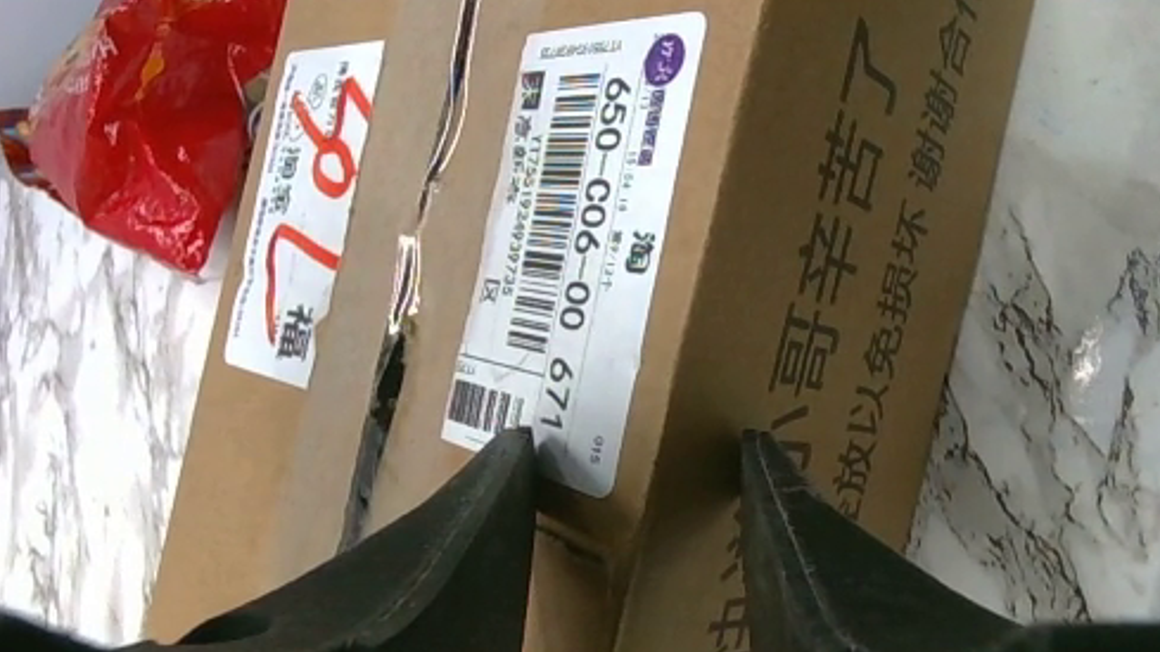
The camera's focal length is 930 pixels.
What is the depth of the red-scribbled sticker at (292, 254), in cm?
20.3
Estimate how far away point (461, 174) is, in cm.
16.7
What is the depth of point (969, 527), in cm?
19.8
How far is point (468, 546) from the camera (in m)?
0.097
